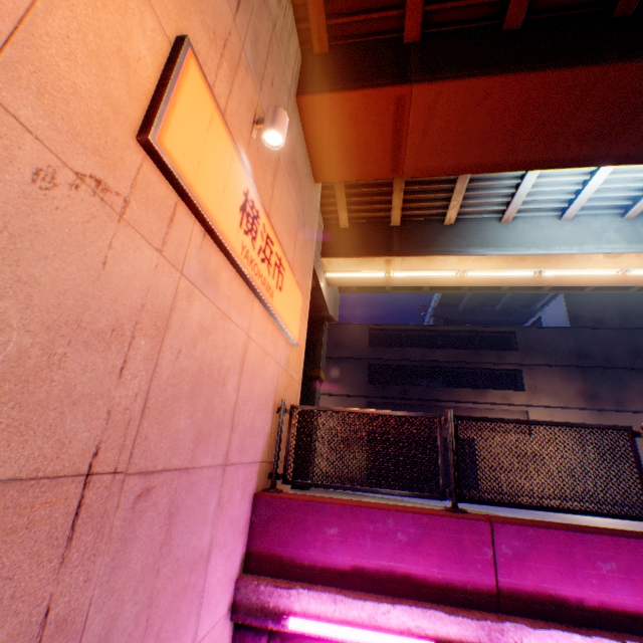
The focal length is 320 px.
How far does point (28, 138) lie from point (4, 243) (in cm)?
51

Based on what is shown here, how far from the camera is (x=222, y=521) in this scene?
11.2 ft

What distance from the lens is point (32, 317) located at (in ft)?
4.92

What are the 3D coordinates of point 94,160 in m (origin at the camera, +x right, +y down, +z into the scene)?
(-1.28, -0.91, 1.81)

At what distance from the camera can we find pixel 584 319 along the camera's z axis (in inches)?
963

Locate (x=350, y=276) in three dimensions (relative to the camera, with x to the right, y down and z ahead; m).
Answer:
(1.08, -1.69, 12.14)

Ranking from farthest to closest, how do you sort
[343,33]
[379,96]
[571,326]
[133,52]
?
[571,326] > [343,33] > [379,96] > [133,52]

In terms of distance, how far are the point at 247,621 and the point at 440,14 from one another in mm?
9940

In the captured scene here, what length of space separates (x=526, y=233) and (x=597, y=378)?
1934 cm

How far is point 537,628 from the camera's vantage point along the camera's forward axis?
3.24m

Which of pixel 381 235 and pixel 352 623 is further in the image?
pixel 381 235

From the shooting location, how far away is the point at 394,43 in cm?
625

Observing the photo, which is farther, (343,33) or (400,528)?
(343,33)

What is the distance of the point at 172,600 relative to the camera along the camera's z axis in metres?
2.59

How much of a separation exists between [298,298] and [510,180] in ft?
24.9

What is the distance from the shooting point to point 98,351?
186 centimetres

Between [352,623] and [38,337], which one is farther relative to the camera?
[352,623]

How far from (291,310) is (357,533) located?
136 inches

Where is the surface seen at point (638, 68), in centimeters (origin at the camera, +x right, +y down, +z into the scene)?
(513, -409, 520)

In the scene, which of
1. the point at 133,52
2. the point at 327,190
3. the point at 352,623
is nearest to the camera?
the point at 133,52

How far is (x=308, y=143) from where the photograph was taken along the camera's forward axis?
6949 millimetres

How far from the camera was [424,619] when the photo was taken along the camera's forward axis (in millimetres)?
3395

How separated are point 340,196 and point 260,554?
9167 mm
